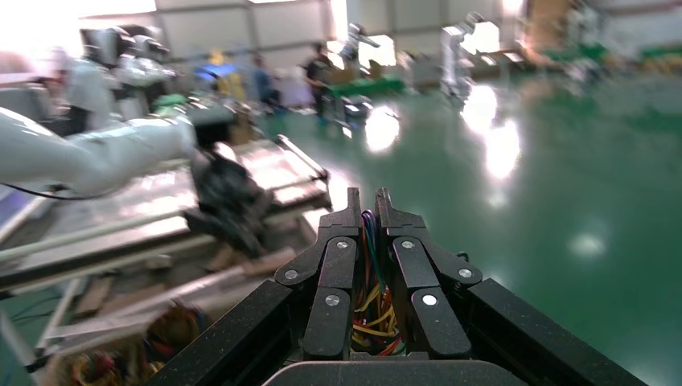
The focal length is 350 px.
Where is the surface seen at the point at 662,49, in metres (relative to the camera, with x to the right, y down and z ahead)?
(4.323, -2.004, 4.728)

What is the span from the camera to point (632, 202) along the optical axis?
243.5 centimetres

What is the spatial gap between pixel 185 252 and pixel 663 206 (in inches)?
118.68

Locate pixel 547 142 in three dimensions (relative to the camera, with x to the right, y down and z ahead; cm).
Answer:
(213.5, -56.9, 365.8)

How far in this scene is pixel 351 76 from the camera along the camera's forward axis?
542.6 cm

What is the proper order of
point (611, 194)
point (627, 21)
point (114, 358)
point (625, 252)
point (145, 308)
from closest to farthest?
point (114, 358) → point (145, 308) → point (625, 252) → point (611, 194) → point (627, 21)

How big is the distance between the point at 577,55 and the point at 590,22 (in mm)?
452

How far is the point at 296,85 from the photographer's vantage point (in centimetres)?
588.1

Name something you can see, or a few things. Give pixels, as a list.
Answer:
- coloured wires (367,241)

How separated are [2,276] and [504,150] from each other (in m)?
3.782

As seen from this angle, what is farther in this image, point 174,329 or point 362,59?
point 362,59

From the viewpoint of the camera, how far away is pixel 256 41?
5.453 m

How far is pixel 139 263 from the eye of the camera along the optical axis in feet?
5.566

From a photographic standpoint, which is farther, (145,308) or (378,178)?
(378,178)

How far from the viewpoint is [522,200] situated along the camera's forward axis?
2.681 meters

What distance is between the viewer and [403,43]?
596.4 centimetres

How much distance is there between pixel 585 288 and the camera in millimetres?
1793

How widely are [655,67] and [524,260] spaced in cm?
479.1
